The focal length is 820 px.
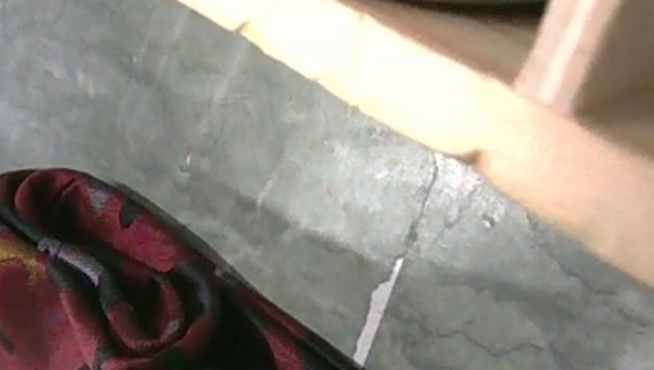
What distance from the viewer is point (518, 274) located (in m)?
0.11

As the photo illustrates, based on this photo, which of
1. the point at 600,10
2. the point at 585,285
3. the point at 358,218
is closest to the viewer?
the point at 600,10

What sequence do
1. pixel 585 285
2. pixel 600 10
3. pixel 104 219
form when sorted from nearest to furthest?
pixel 600 10
pixel 585 285
pixel 104 219

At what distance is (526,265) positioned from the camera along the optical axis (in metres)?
0.11

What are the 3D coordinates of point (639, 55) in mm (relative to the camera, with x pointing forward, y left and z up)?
(47, -16, 7)

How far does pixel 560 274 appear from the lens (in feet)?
0.35

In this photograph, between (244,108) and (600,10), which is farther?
(244,108)

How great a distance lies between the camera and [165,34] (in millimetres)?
150

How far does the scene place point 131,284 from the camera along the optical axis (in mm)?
138

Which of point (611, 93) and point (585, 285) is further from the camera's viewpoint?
point (585, 285)

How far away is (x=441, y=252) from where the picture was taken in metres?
0.12

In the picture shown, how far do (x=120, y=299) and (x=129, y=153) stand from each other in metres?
0.04

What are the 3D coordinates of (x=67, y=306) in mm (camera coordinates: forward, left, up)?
(132, 43, -20)

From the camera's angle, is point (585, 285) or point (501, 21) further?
point (585, 285)

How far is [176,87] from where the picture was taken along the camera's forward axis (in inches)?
5.99

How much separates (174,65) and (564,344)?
83 mm

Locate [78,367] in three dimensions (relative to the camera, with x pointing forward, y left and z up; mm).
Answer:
(128, 41, -30)

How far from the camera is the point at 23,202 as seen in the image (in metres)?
0.16

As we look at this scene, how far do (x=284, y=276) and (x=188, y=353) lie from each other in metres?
0.03

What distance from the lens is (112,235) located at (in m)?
0.15

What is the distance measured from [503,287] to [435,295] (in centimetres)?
1.1

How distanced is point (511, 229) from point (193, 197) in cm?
6.7

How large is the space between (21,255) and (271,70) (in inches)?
2.24
